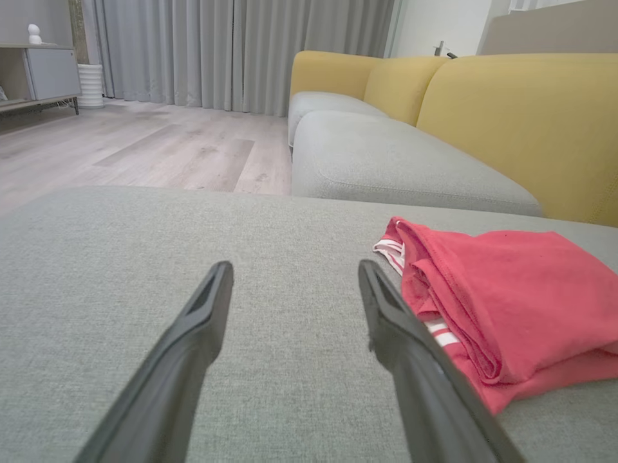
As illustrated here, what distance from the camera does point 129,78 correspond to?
3275 mm

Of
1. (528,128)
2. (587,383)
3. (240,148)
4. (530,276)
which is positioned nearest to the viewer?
(587,383)

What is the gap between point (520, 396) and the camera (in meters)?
0.19

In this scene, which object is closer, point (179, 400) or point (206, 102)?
point (179, 400)

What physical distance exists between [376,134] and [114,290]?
3.197ft

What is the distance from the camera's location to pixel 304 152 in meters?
1.01

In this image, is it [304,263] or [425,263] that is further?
[304,263]

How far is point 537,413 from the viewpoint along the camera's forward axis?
0.611 feet

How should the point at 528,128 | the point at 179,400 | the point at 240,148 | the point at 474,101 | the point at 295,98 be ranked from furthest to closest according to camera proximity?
the point at 295,98 → the point at 240,148 → the point at 474,101 → the point at 528,128 → the point at 179,400

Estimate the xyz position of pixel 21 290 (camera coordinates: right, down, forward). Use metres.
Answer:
(-0.217, 0.044, 0.219)

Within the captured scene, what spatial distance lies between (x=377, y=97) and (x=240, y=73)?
5.811 ft

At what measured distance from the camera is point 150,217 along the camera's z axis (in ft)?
1.12

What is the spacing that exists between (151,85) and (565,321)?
398.8 centimetres

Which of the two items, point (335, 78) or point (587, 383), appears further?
point (335, 78)

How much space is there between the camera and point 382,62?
2431 millimetres

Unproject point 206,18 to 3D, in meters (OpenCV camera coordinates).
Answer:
(-1.014, -2.126, 3.119)

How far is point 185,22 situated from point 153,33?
0.34m

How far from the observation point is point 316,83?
9.141 ft

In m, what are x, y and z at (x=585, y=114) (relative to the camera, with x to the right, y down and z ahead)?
(0.621, -0.263, 0.721)

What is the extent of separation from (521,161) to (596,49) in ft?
1.80

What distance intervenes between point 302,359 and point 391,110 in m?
2.02

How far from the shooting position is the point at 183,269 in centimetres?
25.7

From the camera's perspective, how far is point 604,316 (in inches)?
8.76
